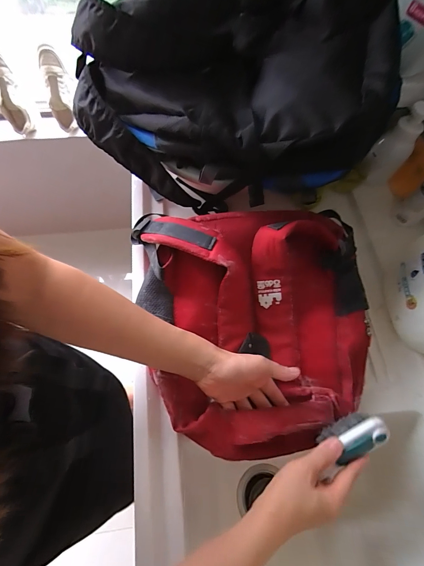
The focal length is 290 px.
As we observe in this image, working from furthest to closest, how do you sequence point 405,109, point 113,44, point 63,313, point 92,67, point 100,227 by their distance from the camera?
point 100,227, point 405,109, point 92,67, point 113,44, point 63,313

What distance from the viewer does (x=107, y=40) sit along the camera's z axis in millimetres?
408

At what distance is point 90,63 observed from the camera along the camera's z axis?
460 millimetres

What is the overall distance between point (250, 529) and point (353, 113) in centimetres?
47.0

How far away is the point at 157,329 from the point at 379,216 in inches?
20.99

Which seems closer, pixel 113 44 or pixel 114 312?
pixel 114 312

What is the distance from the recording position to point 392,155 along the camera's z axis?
0.555m

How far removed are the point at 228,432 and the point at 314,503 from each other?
0.399 feet

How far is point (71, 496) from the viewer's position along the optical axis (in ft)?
1.855

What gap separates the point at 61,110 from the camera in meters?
0.947

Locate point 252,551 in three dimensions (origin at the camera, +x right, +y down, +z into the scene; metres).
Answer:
(0.039, 0.260, 0.295)

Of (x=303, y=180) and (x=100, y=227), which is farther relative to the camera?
(x=100, y=227)

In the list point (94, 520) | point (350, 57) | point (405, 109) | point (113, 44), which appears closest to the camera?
point (350, 57)

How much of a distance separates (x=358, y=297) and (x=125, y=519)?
4.158ft

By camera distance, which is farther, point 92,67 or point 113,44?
point 92,67

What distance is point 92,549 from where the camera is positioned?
1.071 meters

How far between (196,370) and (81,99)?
463 millimetres

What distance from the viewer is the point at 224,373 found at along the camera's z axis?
1.241 ft

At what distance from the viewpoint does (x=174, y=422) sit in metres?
0.394

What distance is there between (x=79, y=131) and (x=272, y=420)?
1.108m

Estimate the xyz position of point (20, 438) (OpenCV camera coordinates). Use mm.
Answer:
(-199, 160, 302)

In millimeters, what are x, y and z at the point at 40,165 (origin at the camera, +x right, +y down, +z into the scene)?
(-701, -479, 1143)

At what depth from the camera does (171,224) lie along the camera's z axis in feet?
1.406
